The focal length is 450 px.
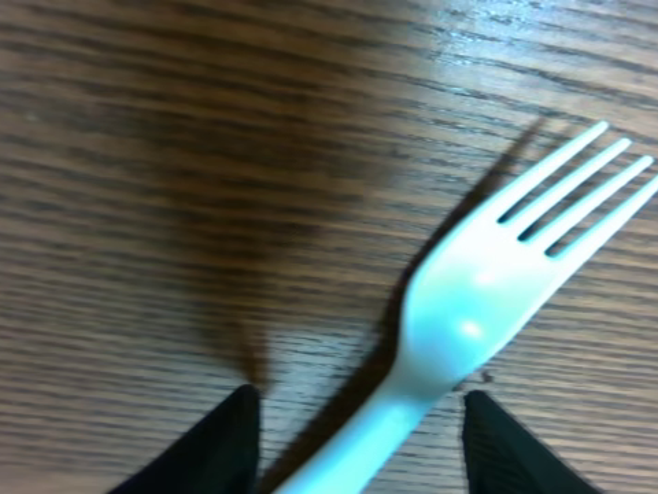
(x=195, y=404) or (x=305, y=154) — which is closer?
(x=305, y=154)

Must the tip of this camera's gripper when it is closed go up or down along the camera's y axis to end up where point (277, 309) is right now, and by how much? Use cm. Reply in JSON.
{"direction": "up", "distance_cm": 2.1}

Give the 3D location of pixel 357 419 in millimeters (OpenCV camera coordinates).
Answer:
(7, 40, 102)

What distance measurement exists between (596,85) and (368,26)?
0.042 m

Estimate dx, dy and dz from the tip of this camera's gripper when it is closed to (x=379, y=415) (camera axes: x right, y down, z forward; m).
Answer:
(0.004, 0.003, 0.003)

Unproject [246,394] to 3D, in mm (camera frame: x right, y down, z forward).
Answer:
(-16, 29, 88)

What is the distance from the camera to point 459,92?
76 millimetres

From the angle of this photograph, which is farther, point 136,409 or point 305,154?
point 136,409

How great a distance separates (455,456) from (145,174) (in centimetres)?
9.6

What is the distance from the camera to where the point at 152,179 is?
0.279 ft

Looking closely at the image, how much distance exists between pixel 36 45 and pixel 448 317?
87 mm

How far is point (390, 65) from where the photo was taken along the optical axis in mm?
75

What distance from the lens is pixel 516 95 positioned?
7.6 cm

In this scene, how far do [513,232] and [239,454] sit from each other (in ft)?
0.213

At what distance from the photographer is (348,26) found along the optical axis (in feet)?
0.241

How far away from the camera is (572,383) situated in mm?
99

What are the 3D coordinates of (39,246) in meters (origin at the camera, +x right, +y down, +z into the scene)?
(-0.057, 0.000, 0.091)

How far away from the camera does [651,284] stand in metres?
0.089

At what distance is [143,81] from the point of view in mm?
79

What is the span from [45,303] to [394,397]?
0.249 ft

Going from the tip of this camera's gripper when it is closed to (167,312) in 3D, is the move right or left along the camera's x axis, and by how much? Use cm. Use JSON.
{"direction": "left", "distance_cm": 4.0}

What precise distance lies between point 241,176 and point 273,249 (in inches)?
0.61

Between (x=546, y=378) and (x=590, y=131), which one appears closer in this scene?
(x=590, y=131)

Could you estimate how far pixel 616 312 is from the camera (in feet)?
0.301

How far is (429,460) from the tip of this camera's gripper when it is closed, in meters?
0.031
